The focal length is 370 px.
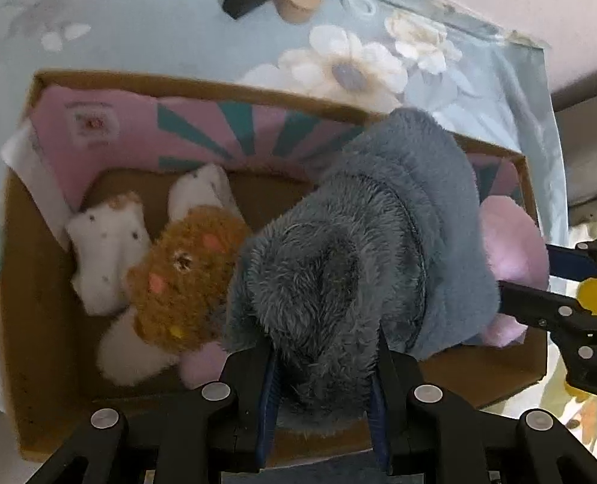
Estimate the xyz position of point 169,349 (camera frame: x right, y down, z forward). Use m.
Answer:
(-0.070, 0.058, 0.191)

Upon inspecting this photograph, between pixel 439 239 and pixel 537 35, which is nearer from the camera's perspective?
pixel 439 239

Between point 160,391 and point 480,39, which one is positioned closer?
point 160,391

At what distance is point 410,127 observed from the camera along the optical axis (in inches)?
5.02

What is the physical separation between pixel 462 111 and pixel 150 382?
1.329 ft

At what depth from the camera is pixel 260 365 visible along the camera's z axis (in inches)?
3.70

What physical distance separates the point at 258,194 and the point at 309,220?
0.561 feet

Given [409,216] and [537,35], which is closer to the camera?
[409,216]

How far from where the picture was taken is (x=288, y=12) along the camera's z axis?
0.982 ft

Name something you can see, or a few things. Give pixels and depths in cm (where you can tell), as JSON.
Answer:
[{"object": "grey-blue fuzzy slipper", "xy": [370, 246], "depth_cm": 10.6}, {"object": "round beige cap", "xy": [300, 0], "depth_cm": 29.4}, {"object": "pink slipper", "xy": [514, 246]}, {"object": "brown plush toy", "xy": [184, 277], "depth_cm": 18.0}, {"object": "open cardboard box", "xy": [21, 343], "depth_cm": 13.9}]

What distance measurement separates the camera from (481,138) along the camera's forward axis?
1.260 feet

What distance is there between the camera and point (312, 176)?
0.923ft

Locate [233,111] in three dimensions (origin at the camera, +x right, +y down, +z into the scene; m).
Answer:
(-0.036, -0.070, 0.194)

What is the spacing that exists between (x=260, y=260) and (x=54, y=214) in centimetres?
15.4

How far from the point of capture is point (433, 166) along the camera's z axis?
0.12 metres

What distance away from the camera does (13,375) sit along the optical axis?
0.414ft

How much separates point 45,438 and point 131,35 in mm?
294

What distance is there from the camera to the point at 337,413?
0.10 m
